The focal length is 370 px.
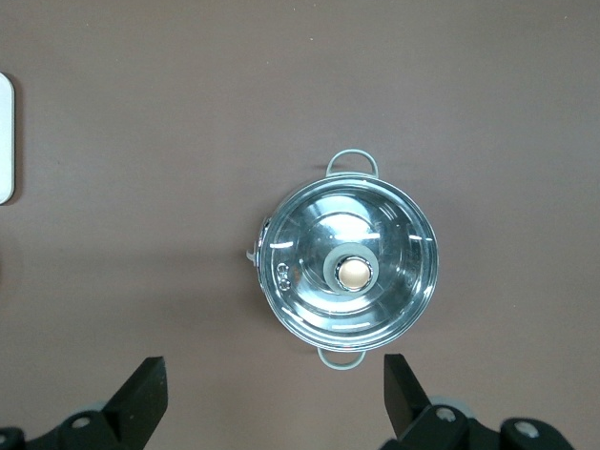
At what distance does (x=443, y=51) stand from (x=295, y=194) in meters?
0.360

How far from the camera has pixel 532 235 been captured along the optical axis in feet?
2.064

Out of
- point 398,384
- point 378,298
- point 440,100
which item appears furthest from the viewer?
point 440,100

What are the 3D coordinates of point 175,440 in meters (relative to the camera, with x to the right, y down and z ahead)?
(-0.224, 0.391, 0.659)

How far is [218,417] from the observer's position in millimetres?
656

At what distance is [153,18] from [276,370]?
2.070ft

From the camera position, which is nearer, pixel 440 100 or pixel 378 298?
pixel 378 298

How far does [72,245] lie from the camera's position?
0.632 m

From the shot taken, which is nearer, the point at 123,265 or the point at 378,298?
the point at 378,298

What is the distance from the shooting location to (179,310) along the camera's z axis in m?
0.641

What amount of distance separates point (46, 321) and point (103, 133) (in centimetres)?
34.5

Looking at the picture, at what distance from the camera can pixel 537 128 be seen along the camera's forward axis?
61.5cm

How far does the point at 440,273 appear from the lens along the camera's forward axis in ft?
2.084

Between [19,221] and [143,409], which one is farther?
[19,221]

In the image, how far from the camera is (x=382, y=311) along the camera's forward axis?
55.4cm

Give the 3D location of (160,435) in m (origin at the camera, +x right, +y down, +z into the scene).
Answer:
(-0.252, 0.380, 0.658)

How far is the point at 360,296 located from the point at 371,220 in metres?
0.119

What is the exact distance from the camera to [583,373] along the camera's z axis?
25.51 inches

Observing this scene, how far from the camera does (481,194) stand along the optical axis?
0.624 m

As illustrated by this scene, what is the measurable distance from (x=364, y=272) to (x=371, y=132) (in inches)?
10.63

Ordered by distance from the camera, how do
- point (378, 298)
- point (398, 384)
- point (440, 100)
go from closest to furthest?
point (398, 384), point (378, 298), point (440, 100)

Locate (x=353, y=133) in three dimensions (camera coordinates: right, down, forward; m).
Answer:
(0.089, -0.152, 0.616)
